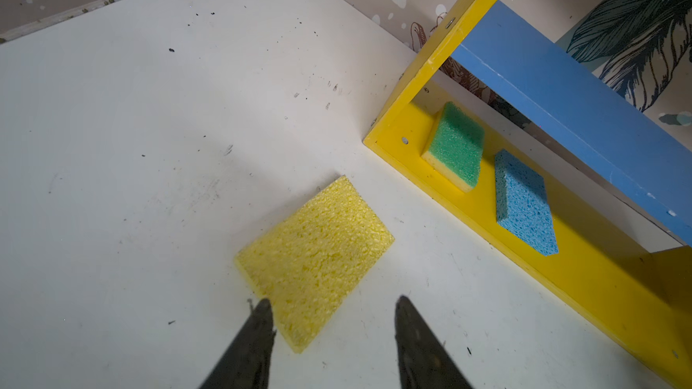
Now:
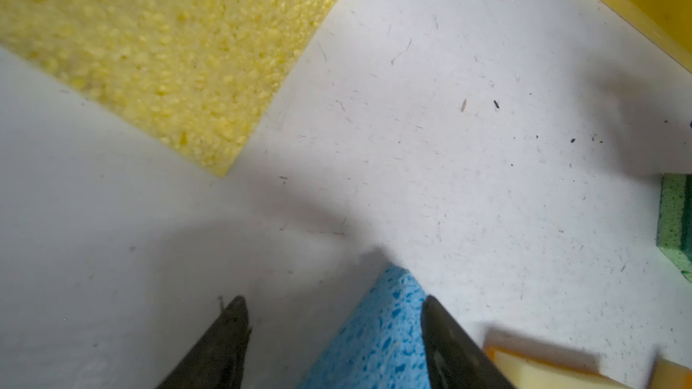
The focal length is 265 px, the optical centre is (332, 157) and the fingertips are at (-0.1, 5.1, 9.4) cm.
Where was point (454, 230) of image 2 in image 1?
out of view
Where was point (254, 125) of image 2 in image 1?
[320, 328]
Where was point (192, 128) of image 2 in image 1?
[295, 322]
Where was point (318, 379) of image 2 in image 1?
out of view
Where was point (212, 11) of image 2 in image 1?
[316, 266]
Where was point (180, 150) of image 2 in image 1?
[287, 332]
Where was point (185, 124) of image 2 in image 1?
[292, 319]
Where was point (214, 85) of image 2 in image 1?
[308, 302]
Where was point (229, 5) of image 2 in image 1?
[323, 264]
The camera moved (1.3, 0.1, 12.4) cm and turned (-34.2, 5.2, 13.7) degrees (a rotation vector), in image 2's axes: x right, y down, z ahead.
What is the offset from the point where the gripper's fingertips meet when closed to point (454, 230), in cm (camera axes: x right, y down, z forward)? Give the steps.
Match in image 1: out of view, so can't triangulate
Depth by eye ≈ 13.9 cm
Right of the camera ≈ 6.4 cm
Down from the camera ≈ 3.6 cm
Offset = (right, down, depth) − fingertips = (6.4, 3.6, 13.9) − (-0.1, 5.1, 9.4) = (6.5, -1.5, 4.5) cm
Would closing now pinch that exact spot? no
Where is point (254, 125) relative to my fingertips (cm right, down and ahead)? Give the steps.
Match in image 1: (320, 328)
Lens distortion: small, but non-square pixels can throw off triangulation
Depth by eye ≈ 9.2 cm
Right of the camera = (x − centre x) × depth / focal length = (254 − 332) × 9.2 / 265 = -2.7 cm
Down from the camera = (y − centre y) × depth / focal length = (125 − 157) × 9.2 / 265 = -1.1 cm
Offset = (right, down, depth) − fingertips = (-2.7, -1.1, 9.2) − (-0.1, 5.1, 9.4) = (-2.6, -6.2, -0.2) cm
Would closing now pinch that exact spot? no
